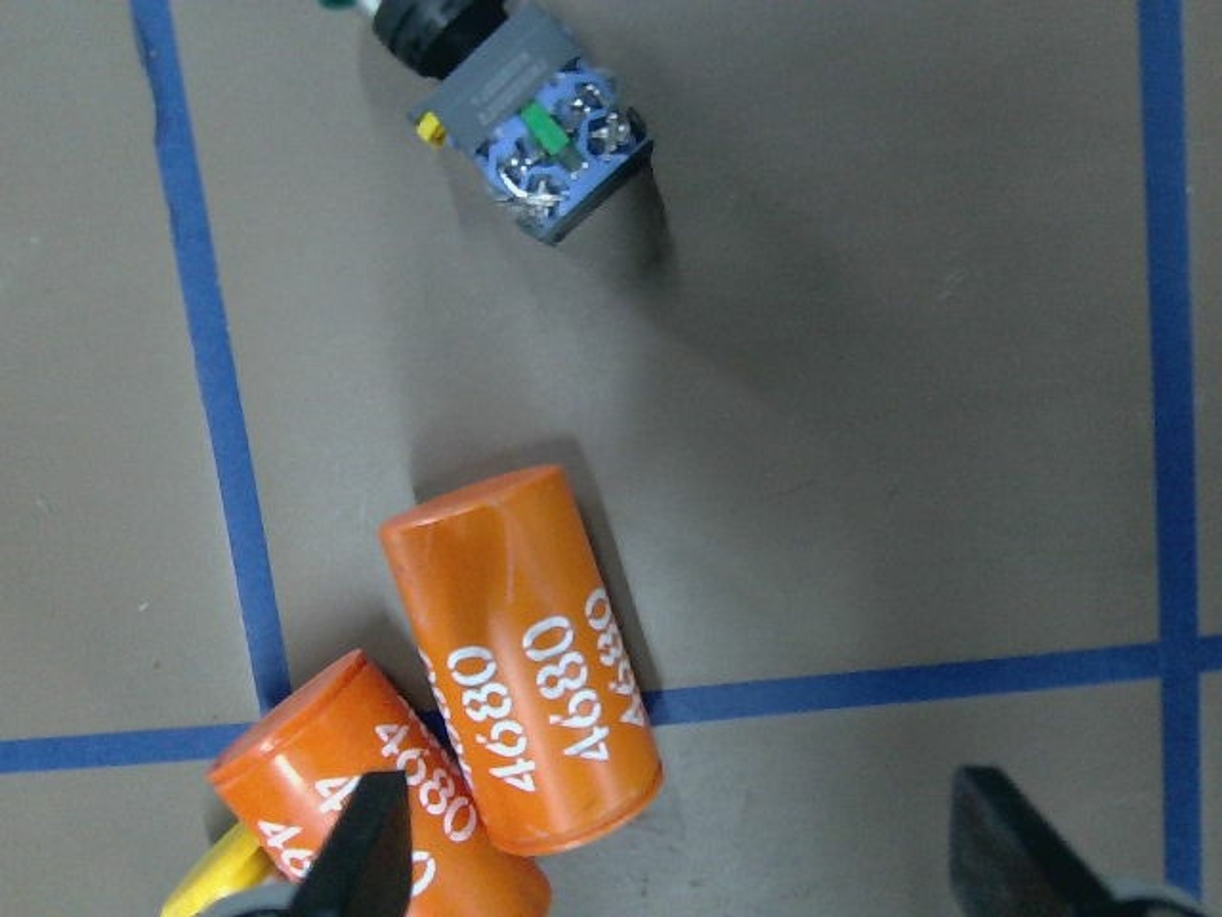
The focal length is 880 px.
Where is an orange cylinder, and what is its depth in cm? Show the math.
Position in the image: (493, 568)
Opposite edges: (435, 696), (619, 632)
Size in pixels = √((619 - 435)² + (696 - 632)²) = 195 px
Real size ≈ 4.4 cm
Depth = focal length · real size / size in pixels = 880 · 4.4 / 195 = 19.9 cm
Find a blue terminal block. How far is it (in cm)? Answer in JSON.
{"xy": [524, 106], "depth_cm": 18.8}
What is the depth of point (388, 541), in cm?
19.4
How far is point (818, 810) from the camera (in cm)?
23.9
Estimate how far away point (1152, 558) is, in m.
0.225
